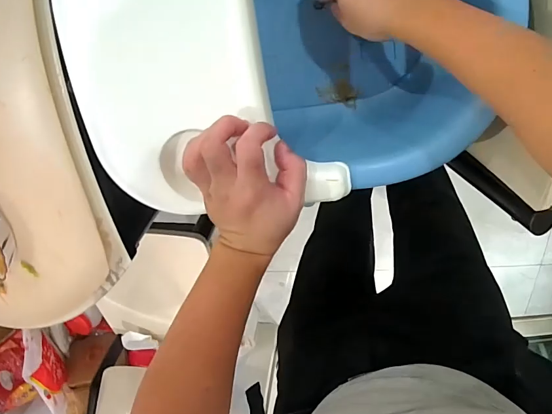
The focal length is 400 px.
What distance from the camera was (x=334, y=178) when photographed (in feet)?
1.245

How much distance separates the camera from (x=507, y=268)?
4.188 feet

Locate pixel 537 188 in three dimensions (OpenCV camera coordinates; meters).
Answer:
(0.258, -0.023, 0.343)

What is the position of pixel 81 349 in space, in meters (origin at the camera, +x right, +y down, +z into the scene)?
(-0.813, 0.523, 1.405)

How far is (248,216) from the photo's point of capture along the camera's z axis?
0.355m

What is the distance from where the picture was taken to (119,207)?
0.504 meters

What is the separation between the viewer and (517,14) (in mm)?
269

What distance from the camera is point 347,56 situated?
46.4 cm

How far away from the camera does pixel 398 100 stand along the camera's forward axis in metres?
0.459

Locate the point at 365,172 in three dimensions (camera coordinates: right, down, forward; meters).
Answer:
(0.086, -0.034, 0.382)

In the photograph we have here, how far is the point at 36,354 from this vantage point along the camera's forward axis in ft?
3.750

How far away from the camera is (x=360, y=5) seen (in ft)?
1.035
